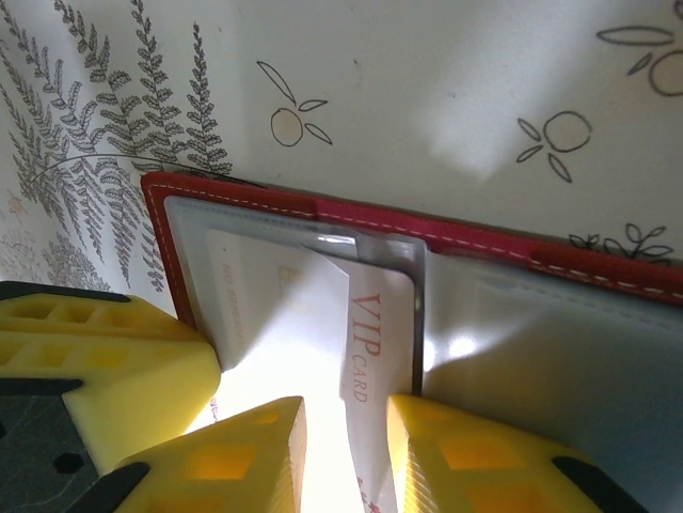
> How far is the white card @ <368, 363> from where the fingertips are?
1.3 cm
